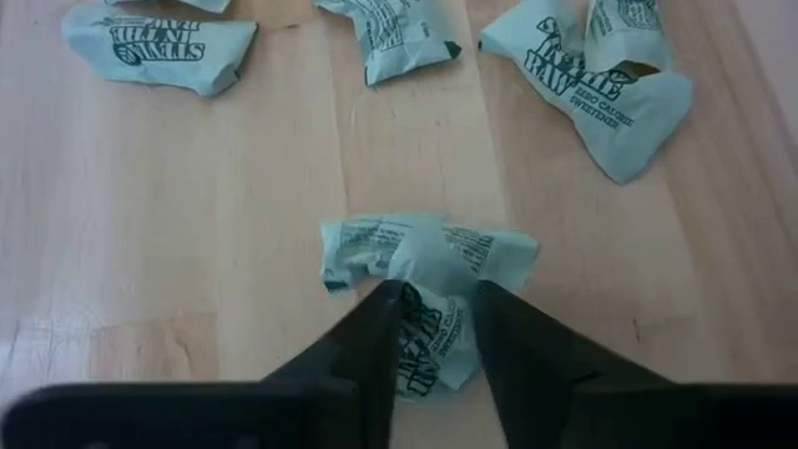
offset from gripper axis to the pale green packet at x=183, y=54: 8.0 centimeters left, 6.4 centimeters up
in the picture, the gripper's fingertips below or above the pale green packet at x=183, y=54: below
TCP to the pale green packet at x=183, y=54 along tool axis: 4.2 centimeters
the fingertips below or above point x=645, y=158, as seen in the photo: below
